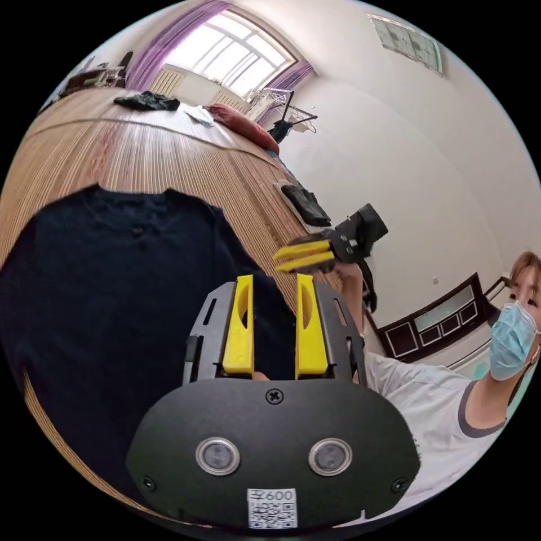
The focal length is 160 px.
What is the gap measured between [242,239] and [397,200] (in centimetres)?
327.5

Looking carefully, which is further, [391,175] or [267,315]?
[391,175]

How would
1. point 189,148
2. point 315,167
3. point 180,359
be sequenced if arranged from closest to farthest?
point 180,359 < point 189,148 < point 315,167

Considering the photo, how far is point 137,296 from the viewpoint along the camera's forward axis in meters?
0.223

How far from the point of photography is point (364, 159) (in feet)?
7.666

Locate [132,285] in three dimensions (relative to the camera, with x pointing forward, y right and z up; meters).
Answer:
(0.223, -0.255, -0.021)

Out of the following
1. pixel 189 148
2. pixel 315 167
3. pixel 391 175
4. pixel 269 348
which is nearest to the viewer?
pixel 269 348

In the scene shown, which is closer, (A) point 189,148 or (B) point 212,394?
(B) point 212,394

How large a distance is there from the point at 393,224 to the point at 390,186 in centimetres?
72.4

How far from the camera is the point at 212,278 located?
14.02 inches

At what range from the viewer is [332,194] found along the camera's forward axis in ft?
9.705

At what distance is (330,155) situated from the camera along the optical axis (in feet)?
8.807

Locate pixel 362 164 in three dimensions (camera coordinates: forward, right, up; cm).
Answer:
(239.8, 180.7, 218.3)

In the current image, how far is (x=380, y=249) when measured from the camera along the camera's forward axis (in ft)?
8.646

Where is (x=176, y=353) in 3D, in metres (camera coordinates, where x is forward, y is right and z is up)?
(0.226, -0.167, -0.138)

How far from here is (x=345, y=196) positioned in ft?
9.282

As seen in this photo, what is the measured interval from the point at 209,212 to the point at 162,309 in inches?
11.36

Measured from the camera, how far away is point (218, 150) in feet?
2.222

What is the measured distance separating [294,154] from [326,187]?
1.150 m

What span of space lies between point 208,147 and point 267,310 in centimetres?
82.9

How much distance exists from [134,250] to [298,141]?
164.09 inches

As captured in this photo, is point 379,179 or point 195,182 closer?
point 195,182

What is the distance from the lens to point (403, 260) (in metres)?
2.418
